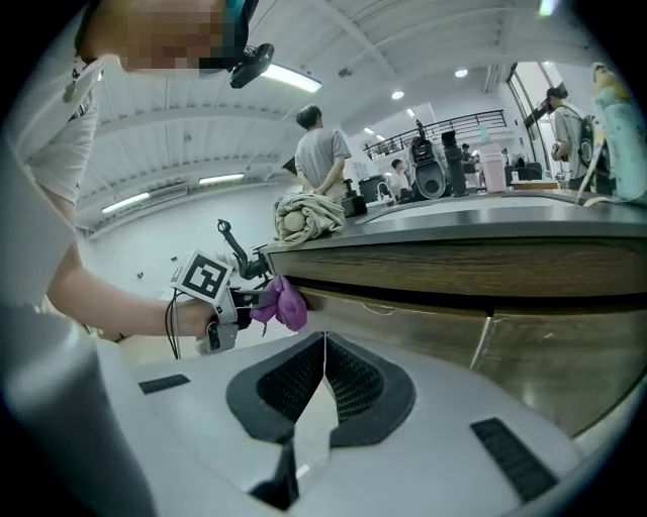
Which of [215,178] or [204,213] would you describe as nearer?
[215,178]

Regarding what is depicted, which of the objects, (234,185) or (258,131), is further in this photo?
(234,185)

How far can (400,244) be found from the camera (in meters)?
0.14

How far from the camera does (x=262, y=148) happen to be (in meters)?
3.16

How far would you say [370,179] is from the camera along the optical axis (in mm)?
2732

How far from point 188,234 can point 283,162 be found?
342.2 centimetres

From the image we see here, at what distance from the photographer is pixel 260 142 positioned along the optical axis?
290.1cm

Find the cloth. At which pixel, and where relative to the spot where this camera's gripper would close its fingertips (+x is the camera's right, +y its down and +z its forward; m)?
[282, 301], offset (-0.076, 0.034, 0.184)

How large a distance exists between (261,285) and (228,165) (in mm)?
3154

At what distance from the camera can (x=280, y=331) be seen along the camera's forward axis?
122.1 centimetres

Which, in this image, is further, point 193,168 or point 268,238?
point 268,238

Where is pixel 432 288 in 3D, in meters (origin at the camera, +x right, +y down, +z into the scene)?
(0.104, 0.030, 0.129)

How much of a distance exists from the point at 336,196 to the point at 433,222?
3.789 ft

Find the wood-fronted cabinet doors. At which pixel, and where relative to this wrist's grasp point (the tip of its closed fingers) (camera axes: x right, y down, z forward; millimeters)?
(431, 329), offset (131, 31, 40)

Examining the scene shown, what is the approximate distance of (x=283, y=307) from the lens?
28.8 cm

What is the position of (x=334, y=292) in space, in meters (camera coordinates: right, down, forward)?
(0.016, 0.056, 0.243)

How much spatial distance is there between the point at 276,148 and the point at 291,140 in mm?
480

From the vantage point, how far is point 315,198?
0.684 ft

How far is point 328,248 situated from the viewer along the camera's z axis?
203 millimetres
